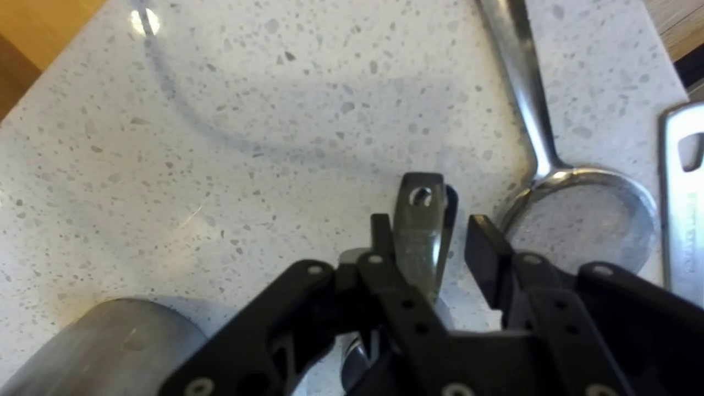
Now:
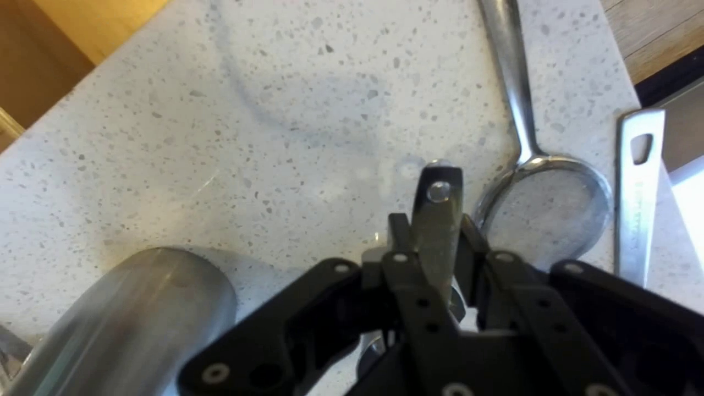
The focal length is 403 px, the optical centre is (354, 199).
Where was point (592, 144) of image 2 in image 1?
[628, 150]
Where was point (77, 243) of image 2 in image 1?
[29, 298]
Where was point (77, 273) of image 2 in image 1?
[33, 331]
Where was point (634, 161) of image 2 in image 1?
[684, 168]
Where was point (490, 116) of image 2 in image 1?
[495, 124]
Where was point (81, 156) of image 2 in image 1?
[19, 201]
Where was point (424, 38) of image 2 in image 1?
[405, 34]
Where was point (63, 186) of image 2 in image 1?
[4, 236]
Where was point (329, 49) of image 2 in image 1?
[289, 57]
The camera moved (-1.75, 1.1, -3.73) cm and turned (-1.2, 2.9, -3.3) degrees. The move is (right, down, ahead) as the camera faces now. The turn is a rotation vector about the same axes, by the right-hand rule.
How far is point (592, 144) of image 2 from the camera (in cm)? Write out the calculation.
Match in image 1: (628, 150)
Lens distortion: small
With the camera's turn undone = (628, 150) rotated by (1.2, -2.9, 3.3) degrees = (602, 158)
Shift in y = 158 - 144 = 14 px
Pixels from centre = 158 - 199 = -41 px
Depth = (focal length * move down - pixels from centre * move ahead) / shift = (403 * 1.1 - (-41) * (-3.73)) / 14 = (443.3 - 152.93) / 14 = 290.37 / 14 = 20.7 cm
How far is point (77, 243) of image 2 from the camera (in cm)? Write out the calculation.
Match in image 1: (29, 298)
Lens distortion: small
With the camera's turn undone = (29, 298) rotated by (1.2, -2.9, 3.3) degrees = (-10, 273)
Shift in x = -10 - 77 = -87 px
Pixels from centre = -10 - 354 = -364 px
Depth = (focal length * move right - pixels from centre * move ahead) / shift = (403 * (-1.75) - (-364) * (-3.73)) / (-87) = (-705.25 - 1357.72) / (-87) = -2062.97 / (-87) = 23.7 cm
